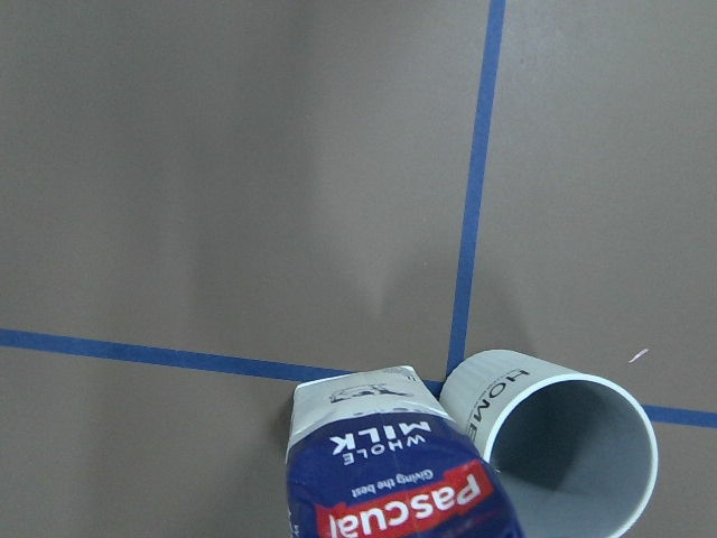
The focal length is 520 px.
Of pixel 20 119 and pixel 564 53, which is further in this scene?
pixel 564 53

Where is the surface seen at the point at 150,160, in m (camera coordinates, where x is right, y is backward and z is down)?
(-0.123, -0.307, -0.065)

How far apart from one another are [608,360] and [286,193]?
23.0 centimetres

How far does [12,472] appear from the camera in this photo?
0.303m

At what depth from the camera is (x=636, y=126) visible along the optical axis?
33.2 cm

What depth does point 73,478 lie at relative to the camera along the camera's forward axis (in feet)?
1.003

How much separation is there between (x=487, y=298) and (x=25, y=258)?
10.92 inches

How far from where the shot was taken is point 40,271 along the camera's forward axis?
0.992 feet

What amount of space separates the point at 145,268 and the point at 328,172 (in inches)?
4.86

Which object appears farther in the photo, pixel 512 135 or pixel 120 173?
pixel 512 135

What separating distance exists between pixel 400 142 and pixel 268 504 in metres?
0.236

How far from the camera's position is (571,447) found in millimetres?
281

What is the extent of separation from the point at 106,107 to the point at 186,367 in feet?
0.525

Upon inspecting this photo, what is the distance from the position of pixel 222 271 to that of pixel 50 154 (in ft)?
0.392

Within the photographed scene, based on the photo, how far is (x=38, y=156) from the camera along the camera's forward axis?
0.989 ft

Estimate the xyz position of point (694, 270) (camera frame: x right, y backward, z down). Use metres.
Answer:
(0.218, -0.338, 0.000)

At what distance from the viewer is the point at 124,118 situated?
30.5 cm

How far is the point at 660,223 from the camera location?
0.335 m

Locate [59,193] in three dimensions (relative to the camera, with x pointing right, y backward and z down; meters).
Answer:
(-0.174, -0.303, -0.045)

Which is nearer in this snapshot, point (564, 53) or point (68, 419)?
point (68, 419)

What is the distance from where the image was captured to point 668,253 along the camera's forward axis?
13.22 inches
